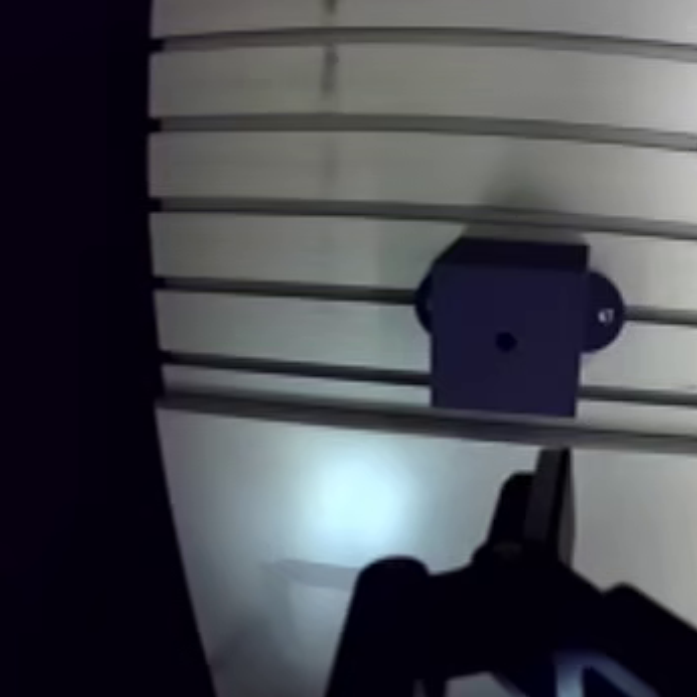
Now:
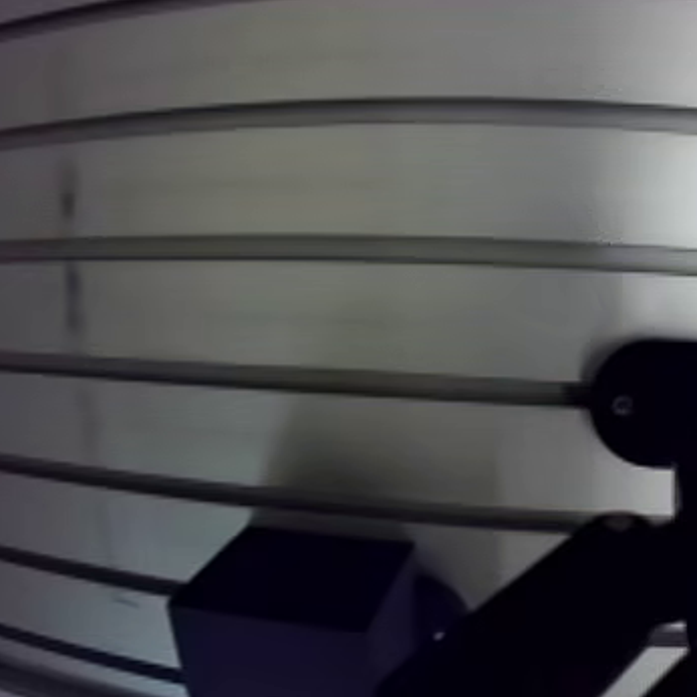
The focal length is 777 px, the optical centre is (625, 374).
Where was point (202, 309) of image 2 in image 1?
[443, 78]
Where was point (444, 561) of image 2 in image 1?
[609, 262]
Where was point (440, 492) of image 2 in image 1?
[612, 208]
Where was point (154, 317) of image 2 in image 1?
[401, 83]
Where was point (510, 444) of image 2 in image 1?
[664, 176]
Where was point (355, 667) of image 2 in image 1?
[574, 301]
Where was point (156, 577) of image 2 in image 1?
[365, 288]
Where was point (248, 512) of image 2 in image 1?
[461, 227]
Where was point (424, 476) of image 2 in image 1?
[601, 197]
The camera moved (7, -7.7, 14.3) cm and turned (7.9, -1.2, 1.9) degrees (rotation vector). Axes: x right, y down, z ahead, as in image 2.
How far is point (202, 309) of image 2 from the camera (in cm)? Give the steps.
In image 1: (443, 78)
Lens distortion: too large to triangulate
Depth by eye ≈ 26.7 cm
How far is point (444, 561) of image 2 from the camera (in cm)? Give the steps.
In image 1: (609, 262)
Lens distortion: too large to triangulate
Depth by eye ≈ 29.3 cm
